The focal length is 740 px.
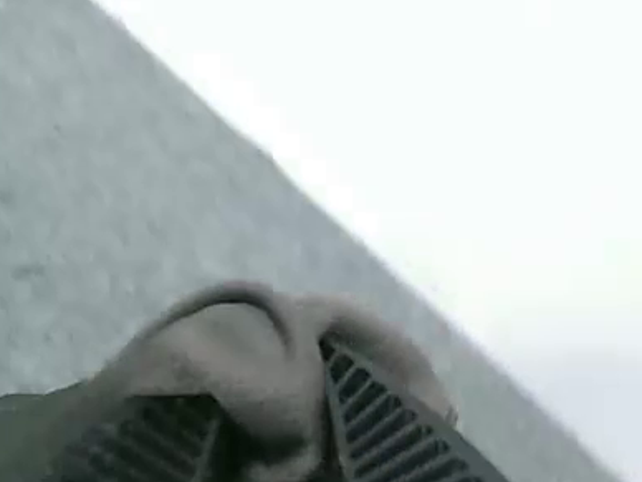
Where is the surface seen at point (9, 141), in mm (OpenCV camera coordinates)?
(-208, -67, 504)

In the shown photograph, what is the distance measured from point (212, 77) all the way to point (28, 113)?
152 mm

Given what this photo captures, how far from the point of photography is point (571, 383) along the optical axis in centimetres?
53.7

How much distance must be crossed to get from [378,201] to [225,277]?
0.472ft

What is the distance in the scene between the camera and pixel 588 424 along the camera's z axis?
1.732 ft

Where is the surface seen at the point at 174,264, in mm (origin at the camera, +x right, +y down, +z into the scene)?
(-95, 15, 490)

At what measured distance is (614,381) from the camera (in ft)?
1.684

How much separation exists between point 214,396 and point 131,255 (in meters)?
0.383

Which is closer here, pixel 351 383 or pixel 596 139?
pixel 351 383

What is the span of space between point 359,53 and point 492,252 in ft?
0.560

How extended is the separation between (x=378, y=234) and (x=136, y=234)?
18.2 cm

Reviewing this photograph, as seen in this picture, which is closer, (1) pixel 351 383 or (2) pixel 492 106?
(1) pixel 351 383

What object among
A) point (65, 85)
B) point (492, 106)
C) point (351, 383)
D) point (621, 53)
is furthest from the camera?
point (65, 85)

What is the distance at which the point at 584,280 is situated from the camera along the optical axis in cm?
49.4

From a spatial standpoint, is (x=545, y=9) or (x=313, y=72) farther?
(x=313, y=72)

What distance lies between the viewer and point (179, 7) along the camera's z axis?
613 millimetres

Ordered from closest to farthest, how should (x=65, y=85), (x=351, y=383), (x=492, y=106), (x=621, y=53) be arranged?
(x=351, y=383) → (x=621, y=53) → (x=492, y=106) → (x=65, y=85)

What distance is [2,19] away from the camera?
0.571 metres

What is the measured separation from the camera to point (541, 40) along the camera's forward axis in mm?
452

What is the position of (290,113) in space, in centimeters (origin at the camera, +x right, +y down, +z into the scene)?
(-2.5, -10.2, 59.4)

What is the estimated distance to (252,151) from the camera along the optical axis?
577mm

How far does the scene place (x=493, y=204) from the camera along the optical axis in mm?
513

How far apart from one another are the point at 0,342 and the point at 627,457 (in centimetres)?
41.4
